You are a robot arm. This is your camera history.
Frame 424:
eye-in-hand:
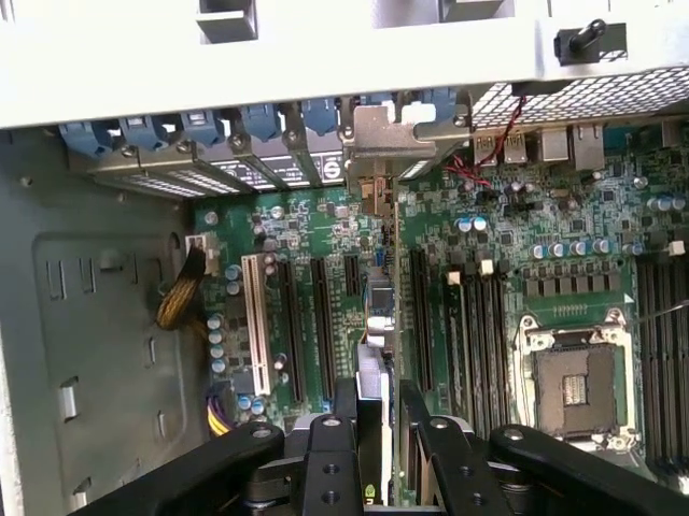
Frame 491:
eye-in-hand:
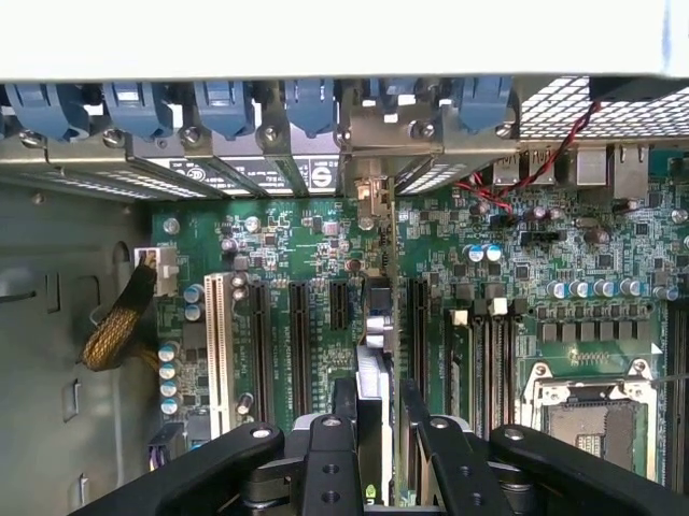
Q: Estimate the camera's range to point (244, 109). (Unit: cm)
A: 9.7
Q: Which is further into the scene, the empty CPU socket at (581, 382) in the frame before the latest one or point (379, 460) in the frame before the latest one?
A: empty CPU socket at (581, 382) in the frame before the latest one
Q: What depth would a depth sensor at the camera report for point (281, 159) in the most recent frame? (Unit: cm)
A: 12.1
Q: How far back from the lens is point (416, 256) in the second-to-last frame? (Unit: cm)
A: 25.5
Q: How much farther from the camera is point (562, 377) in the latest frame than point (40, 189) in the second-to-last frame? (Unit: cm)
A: 8.7
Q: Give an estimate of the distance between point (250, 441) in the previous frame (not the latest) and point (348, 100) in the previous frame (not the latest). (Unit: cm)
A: 11.4
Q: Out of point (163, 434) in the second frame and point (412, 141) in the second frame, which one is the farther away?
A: point (163, 434) in the second frame
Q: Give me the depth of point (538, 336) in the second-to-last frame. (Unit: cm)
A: 26.2
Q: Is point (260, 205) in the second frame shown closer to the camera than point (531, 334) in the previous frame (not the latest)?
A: yep
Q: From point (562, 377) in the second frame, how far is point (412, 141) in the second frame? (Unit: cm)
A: 18.0
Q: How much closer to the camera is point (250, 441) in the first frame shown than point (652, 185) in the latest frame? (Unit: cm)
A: 12.8
